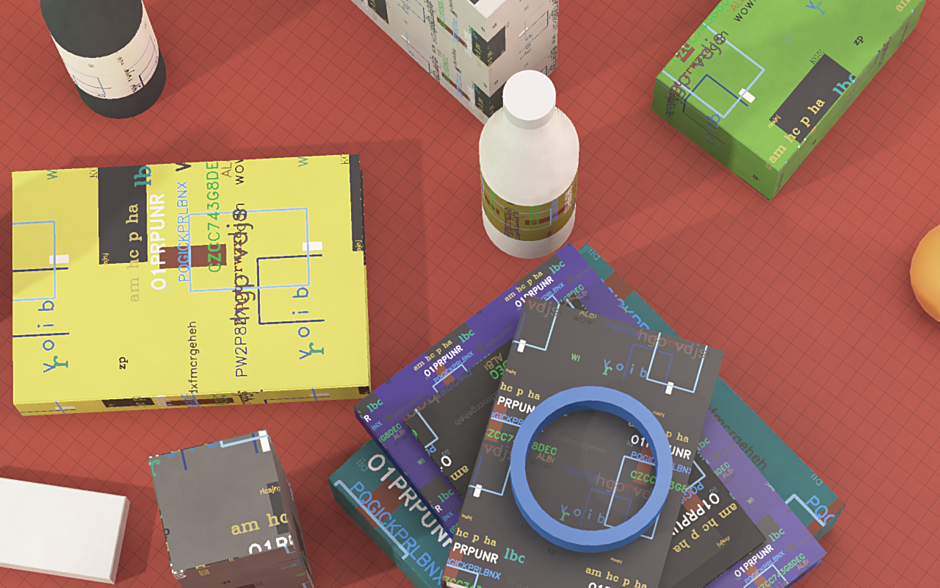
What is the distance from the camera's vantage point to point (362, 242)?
5.694ft

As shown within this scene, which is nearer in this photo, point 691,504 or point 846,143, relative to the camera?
point 691,504

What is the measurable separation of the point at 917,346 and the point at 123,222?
513 millimetres

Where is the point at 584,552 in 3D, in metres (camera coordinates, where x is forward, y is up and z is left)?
(1.573, -0.148, -0.066)

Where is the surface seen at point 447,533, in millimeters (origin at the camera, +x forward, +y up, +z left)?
(1646, -144, 13)

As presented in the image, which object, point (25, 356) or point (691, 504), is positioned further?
point (25, 356)

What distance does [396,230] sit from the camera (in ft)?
5.82

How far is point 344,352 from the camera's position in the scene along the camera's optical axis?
1.72 metres

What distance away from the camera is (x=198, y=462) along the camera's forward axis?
5.076ft

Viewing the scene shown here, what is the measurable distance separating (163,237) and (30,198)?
0.09m

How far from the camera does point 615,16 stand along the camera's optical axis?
180.9cm

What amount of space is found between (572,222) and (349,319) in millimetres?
157

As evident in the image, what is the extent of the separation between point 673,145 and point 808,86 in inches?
4.15

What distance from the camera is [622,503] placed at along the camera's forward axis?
5.182 feet

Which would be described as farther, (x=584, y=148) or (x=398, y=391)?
(x=584, y=148)

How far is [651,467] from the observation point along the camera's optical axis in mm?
1585

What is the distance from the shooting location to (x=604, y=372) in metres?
1.60
